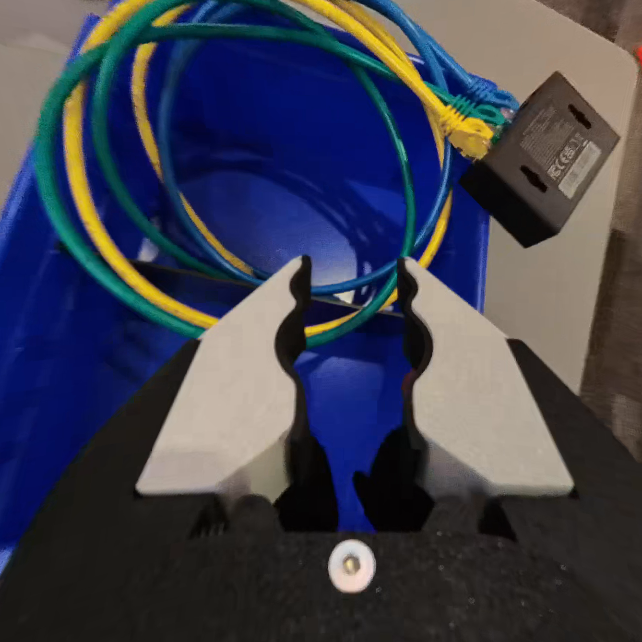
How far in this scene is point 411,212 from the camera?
0.217m

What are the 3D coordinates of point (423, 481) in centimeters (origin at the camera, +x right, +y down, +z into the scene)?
(2.0, 3.0, 7.4)

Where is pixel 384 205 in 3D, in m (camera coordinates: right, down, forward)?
(0.053, -0.093, 0.297)

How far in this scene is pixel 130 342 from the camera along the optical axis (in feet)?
0.861

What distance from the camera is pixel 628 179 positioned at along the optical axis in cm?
114.6

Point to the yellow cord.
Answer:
(93, 225)

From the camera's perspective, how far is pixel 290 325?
0.103m

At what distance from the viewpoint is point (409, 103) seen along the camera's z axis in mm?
224

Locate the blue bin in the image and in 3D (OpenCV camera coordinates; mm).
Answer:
(47, 337), at (-130, 6, 204)

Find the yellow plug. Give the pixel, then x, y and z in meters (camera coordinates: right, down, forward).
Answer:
[469, 133], at (0.073, -0.092, 0.176)

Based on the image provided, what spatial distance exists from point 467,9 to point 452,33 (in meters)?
0.036

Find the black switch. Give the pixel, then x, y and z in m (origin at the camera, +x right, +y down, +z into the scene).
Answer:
(540, 158), at (0.111, -0.082, 0.178)

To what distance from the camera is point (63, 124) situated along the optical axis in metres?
0.182

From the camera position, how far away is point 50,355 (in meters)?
0.208

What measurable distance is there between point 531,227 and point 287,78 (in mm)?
171

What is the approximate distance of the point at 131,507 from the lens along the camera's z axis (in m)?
0.065
